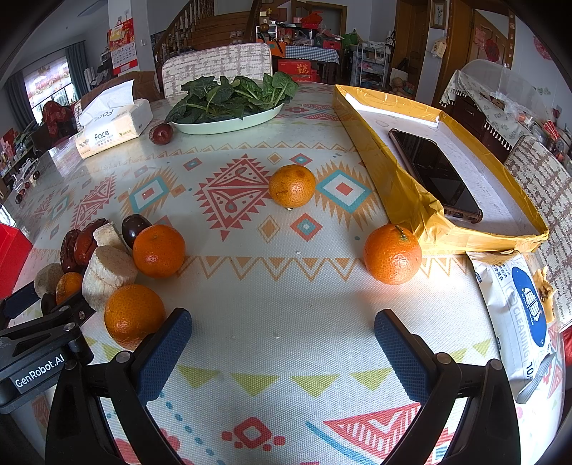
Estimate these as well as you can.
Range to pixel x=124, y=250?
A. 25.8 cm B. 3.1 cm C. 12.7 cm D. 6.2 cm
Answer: C.
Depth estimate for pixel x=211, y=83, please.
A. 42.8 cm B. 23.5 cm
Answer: B.
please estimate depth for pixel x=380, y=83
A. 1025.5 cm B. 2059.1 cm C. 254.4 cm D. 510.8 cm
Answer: C.
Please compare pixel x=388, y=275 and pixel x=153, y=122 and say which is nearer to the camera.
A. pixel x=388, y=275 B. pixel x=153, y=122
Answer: A.
